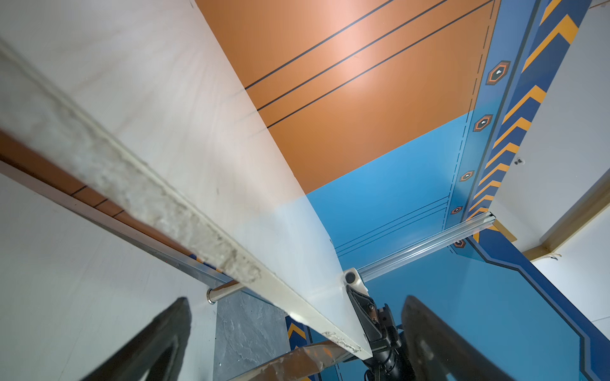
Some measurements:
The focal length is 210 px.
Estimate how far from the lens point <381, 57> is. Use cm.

35.0

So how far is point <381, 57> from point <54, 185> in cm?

57.4

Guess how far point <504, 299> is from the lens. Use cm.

73.5

